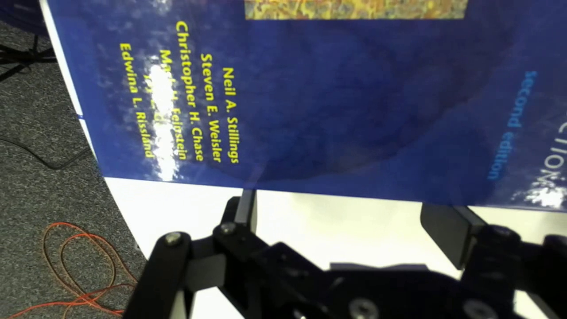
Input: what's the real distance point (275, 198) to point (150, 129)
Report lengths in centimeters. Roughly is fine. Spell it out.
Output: nine centimetres
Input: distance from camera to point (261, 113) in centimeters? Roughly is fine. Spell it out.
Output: thirteen centimetres
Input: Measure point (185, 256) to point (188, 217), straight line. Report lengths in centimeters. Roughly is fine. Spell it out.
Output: eleven centimetres
